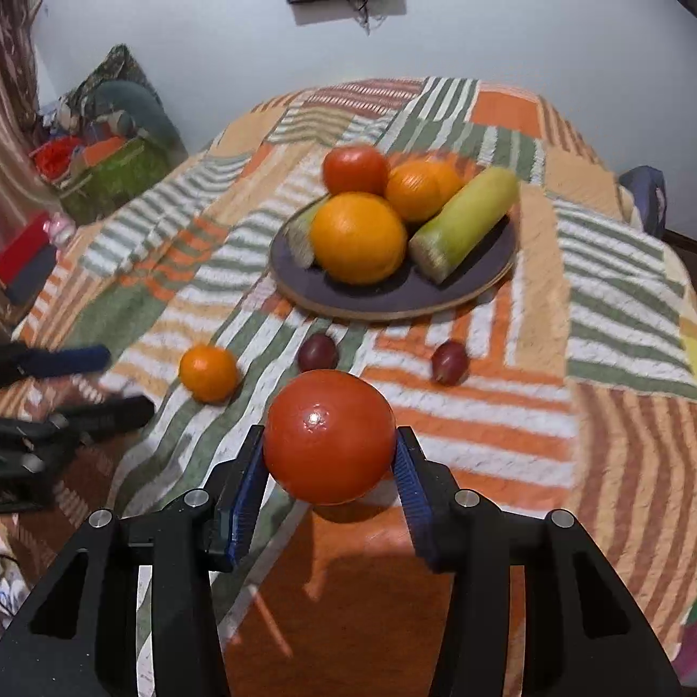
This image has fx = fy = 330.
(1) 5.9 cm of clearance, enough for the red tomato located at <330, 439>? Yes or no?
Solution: yes
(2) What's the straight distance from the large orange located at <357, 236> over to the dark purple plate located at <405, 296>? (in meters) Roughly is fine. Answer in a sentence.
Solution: distance from the large orange located at <357, 236> to the dark purple plate located at <405, 296> is roughly 0.05 m
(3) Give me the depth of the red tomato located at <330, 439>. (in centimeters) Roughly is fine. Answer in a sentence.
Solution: Measured from the camera, the red tomato located at <330, 439> is 9 cm away.
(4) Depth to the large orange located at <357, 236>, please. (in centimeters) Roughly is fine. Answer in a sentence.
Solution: The range from the camera to the large orange located at <357, 236> is 19 cm.
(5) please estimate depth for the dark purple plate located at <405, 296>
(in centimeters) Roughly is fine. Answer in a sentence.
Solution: The camera is separated from the dark purple plate located at <405, 296> by 20 cm.
